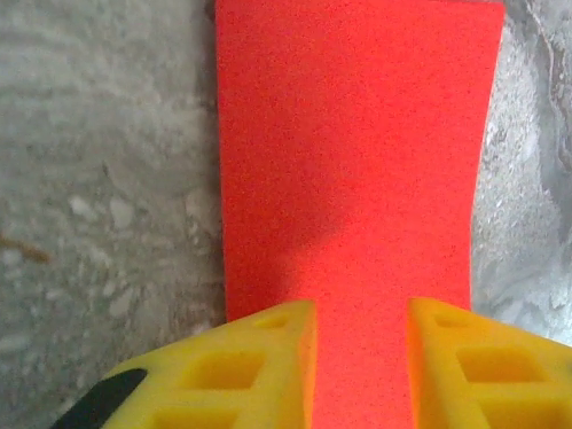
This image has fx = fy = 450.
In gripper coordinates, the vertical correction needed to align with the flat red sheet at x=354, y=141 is 0.03 metres up.
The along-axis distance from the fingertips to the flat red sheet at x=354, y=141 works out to 0.02 metres.
